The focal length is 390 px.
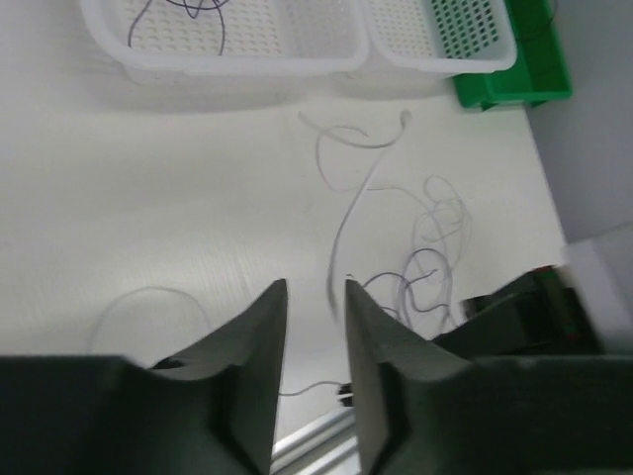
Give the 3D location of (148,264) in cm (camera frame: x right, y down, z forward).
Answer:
(-16.2, 2.0, 36.9)

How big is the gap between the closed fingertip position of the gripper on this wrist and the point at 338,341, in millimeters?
322

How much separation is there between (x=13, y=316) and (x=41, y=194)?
4.12 inches

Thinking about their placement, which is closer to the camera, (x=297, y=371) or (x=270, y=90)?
(x=297, y=371)

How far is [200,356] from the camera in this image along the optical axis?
3.03 inches

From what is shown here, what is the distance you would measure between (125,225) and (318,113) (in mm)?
268

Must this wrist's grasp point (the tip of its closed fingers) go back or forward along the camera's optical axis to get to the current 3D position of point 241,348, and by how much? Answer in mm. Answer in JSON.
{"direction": "back", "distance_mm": 67}

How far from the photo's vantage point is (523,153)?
27.33 inches

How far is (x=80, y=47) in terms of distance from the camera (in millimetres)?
368

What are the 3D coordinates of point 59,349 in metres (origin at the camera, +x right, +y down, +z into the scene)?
(-0.220, 0.090, 0.325)

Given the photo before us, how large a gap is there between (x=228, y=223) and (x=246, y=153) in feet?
0.273

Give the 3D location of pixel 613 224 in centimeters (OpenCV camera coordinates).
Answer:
(54.2, -3.6, 70.5)

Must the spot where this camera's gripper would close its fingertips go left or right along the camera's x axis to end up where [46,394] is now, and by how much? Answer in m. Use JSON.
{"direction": "left", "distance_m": 0.021}

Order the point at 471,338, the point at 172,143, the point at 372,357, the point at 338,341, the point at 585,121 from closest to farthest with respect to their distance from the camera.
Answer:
1. the point at 372,357
2. the point at 471,338
3. the point at 172,143
4. the point at 338,341
5. the point at 585,121

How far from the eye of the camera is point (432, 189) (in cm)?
56.9

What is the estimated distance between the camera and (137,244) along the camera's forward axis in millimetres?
367

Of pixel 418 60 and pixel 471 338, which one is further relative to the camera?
pixel 418 60

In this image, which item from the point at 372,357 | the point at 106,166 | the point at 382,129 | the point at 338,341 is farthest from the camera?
the point at 382,129

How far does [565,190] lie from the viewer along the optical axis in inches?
29.81

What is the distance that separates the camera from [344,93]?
517 mm

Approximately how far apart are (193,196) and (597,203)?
0.725m

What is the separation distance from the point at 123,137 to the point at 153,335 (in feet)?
0.636

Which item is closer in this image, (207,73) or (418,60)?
(207,73)

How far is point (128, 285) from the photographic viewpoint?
0.358 metres

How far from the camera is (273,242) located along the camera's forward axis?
0.435 metres

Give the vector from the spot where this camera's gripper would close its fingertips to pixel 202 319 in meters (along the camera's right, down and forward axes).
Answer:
(-0.114, 0.058, 0.236)

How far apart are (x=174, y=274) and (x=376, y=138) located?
0.320 meters
